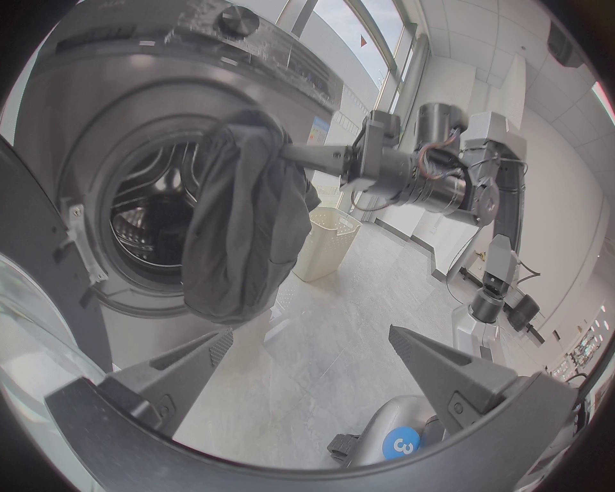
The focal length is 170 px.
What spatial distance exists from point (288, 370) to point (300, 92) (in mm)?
771

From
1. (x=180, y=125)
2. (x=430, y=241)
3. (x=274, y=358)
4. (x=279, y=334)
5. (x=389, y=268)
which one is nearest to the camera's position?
(x=180, y=125)

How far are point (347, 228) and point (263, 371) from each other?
0.885 m

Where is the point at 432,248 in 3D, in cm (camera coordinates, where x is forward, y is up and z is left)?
(231.1, -5.9, -202.2)

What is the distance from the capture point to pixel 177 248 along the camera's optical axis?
368mm

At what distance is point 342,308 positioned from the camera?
82.7cm

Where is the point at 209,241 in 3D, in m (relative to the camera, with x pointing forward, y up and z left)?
(0.176, 0.003, 0.113)

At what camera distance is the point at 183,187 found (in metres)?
0.426

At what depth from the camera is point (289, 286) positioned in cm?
84.7

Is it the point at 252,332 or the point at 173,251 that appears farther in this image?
the point at 252,332

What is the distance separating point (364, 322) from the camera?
0.786 meters

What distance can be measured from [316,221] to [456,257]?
1.595 meters

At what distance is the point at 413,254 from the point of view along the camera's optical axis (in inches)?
75.67

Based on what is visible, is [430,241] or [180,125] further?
[430,241]

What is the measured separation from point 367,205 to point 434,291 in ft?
4.435

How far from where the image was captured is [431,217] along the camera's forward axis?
7.162 feet

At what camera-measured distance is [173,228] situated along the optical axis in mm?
399

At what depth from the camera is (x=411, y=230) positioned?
2.255 meters

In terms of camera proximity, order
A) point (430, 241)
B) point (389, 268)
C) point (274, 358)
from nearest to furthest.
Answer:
point (274, 358), point (389, 268), point (430, 241)

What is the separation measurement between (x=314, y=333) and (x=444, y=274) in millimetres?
1726

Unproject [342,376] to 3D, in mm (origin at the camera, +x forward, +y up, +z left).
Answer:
(518, -499, -133)

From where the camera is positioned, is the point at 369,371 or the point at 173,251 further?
the point at 369,371
